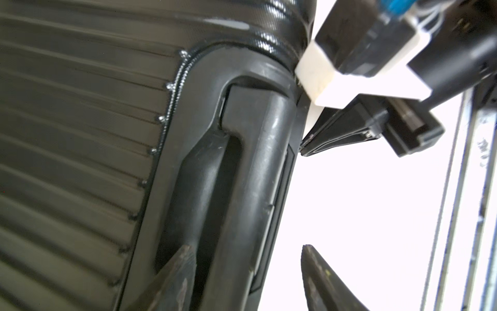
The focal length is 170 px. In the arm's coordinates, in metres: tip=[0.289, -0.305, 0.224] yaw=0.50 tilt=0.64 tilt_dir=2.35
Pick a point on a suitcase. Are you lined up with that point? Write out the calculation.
Suitcase: at (154, 103)
Where the gripper would land, going straight down: (248, 249)
Error right in the image ≈ -0.057 m
Error up in the image ≈ 0.081 m
Image right, in the arm's axes = (cos(yaw), sin(yaw)) = (cos(0.50), sin(0.50)) = (0.878, 0.479)
Image up, in the arm's axes = (-sin(yaw), cos(yaw)) = (-0.479, 0.878)
Move = error right × image right + error up × image up = -0.057 × (0.878, 0.479) + 0.081 × (-0.479, 0.878) = (-0.089, 0.044) m
New position = tip + move = (0.289, -0.305) + (-0.089, 0.044) = (0.200, -0.261) m
Distance to move = √((-0.089)² + 0.044²) = 0.099 m
Lined up (within 0.02 m)? 0.099 ≥ 0.02, so no
